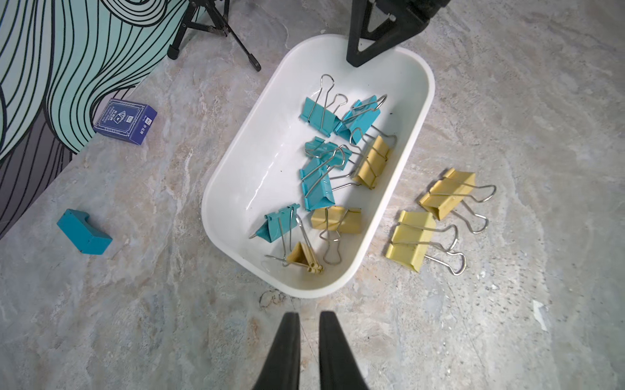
1. Seen from the camera, does reaching the yellow binder clip at column 415, row 229 from its right put the hand between the teal binder clip at column 276, row 225 and the yellow binder clip at column 415, row 229?
No
2. If a wipe transition reveals the image starting from the right edge, is the gripper revealed before or after the yellow binder clip at column 415, row 229?
After
3. If a marble started at the storage box at column 127, row 118 and rolled straight toward the left edge of the photo, would it cross the photo's centre line?
No
